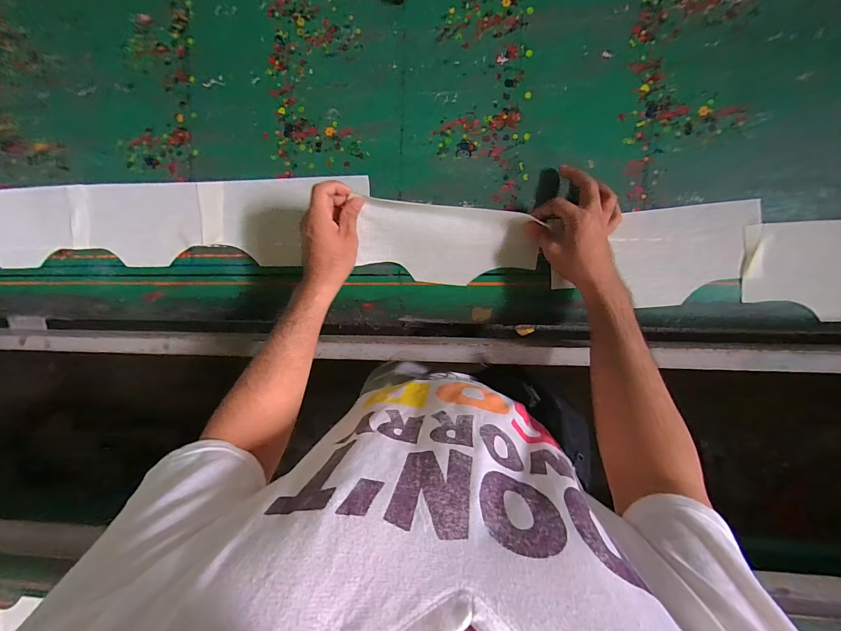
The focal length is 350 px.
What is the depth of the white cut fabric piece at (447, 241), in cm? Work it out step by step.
Edge pixels: (358, 236), (538, 253)
Physical span ≈ 26.5 cm
Apparent span = √((538 - 358)² + (253 - 236)²) = 181 px
Depth = focal length × physical span / apparent span = 350 × 26.5 / 181 = 51.2 cm
